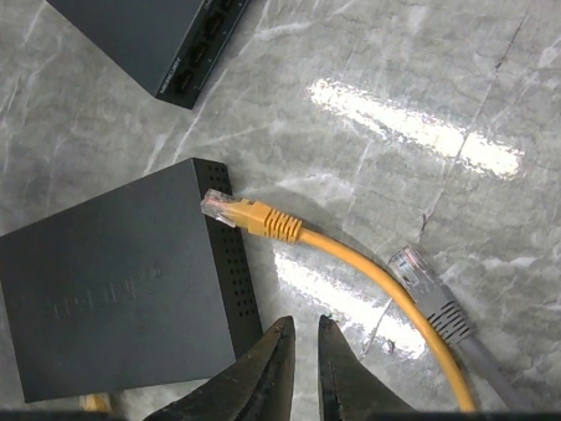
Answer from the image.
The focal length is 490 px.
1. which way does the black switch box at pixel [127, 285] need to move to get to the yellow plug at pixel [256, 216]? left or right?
right
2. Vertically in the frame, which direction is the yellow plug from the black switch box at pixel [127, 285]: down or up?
up
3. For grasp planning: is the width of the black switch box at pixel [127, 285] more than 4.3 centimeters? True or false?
true
